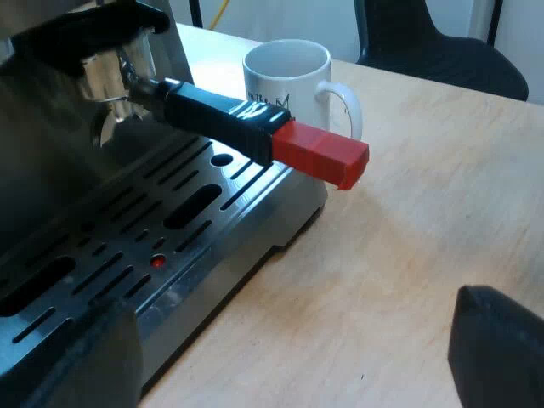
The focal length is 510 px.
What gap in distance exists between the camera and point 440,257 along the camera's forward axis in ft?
1.33

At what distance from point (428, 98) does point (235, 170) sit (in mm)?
289

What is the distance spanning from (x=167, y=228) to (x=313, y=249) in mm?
121

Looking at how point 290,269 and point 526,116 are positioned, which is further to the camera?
point 526,116

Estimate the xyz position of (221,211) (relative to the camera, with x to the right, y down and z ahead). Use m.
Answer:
(-0.042, -0.004, 0.374)

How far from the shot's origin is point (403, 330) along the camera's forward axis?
358 mm

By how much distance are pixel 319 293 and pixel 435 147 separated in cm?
22.3

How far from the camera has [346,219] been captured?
17.50 inches

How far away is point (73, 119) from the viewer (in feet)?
1.20

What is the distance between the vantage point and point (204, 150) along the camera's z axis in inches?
17.07

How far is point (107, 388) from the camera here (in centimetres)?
10.1

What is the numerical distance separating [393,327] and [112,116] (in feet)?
0.78

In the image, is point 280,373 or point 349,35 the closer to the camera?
point 280,373

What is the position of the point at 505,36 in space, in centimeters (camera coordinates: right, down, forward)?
(56.8, -45.4, 130.4)

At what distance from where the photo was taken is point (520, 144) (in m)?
0.51

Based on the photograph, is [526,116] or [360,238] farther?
[526,116]

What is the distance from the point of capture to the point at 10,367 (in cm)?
28.5

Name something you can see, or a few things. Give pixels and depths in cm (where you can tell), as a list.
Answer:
- pale wall [280, 17]: 136.5 cm
- table [442, 221]: 43.7 cm
- black chair [433, 47]: 105.4 cm
- stiff holder handle [225, 121]: 27.4 cm
- yellow cord [221, 12]
